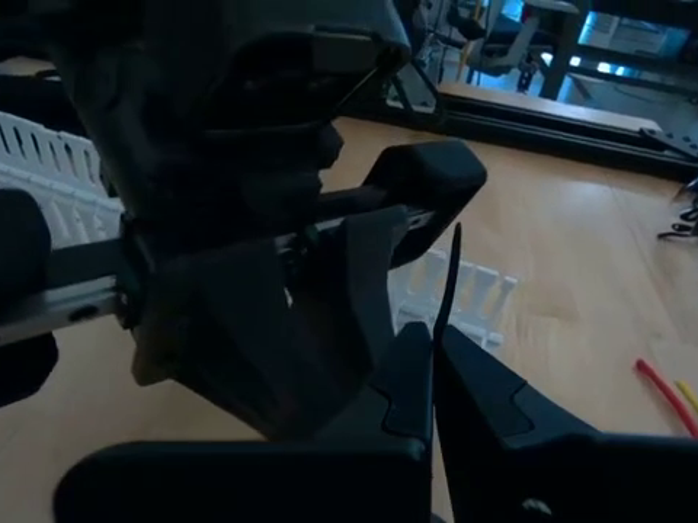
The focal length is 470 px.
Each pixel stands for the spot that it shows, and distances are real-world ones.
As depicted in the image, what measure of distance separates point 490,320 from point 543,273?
80mm

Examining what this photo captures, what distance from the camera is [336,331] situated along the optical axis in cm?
14.0

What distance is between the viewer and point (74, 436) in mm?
205

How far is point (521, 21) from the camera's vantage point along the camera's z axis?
214.9cm

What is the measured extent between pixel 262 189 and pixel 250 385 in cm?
5.5

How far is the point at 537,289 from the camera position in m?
0.32

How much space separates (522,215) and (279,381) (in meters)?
0.32

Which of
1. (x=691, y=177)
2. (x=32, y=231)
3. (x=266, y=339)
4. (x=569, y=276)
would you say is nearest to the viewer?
(x=32, y=231)

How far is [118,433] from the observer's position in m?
0.21

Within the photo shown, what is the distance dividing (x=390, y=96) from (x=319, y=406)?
419mm

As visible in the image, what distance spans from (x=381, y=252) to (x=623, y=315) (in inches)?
9.27

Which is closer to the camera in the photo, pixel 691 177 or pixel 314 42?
pixel 314 42

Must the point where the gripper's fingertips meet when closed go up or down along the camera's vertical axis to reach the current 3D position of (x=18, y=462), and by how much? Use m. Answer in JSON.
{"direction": "down", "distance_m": 0.061}

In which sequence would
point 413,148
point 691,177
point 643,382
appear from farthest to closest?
point 691,177 > point 643,382 > point 413,148

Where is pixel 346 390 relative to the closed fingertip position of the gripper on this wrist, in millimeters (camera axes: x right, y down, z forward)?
(-18, 17, 25)

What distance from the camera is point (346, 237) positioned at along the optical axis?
142 mm

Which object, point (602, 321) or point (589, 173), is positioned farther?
point (589, 173)

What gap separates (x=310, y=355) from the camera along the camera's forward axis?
0.13 m

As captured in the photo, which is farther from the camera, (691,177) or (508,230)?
(691,177)

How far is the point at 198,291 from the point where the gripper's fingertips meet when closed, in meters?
0.06

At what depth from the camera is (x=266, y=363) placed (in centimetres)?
12.5

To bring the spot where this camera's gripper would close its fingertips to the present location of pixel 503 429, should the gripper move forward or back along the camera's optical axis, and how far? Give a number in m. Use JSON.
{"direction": "back", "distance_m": 0.048}

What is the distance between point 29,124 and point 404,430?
32.9 cm

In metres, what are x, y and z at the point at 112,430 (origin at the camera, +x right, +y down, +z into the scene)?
(-0.101, 0.072, 0.209)

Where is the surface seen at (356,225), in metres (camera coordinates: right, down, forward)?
(0.003, -0.011, 0.144)

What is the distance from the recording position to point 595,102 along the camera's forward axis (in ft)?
9.77

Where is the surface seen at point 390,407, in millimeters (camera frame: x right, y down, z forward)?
(6, 21, 67)
